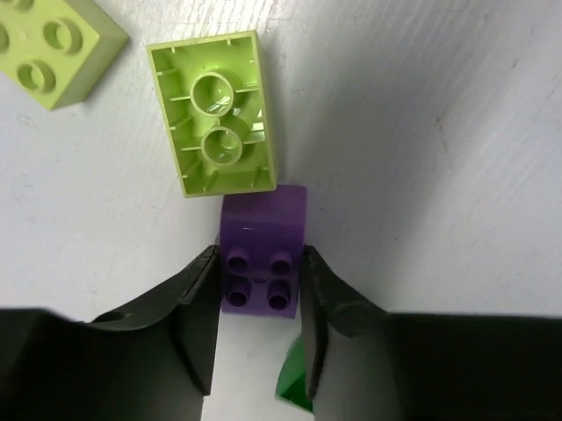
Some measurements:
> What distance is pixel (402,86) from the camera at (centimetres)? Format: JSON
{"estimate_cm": 11.8}
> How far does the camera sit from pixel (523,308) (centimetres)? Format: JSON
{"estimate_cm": 15.8}
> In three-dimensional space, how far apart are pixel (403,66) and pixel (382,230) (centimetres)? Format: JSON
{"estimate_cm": 6.4}
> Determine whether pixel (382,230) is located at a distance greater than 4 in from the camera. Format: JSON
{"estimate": true}
